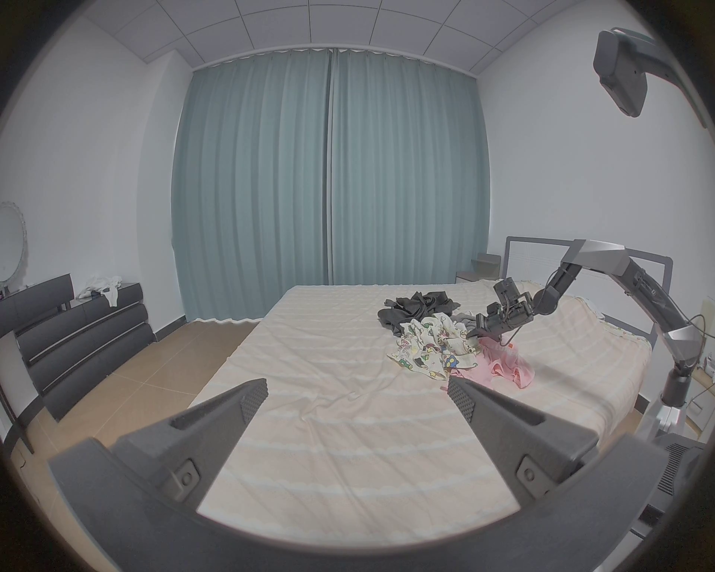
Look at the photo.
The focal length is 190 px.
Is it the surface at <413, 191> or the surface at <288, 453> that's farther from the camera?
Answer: the surface at <413, 191>
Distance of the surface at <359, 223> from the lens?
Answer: roughly 5 ft
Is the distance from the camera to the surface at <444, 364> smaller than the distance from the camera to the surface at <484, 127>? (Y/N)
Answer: Y
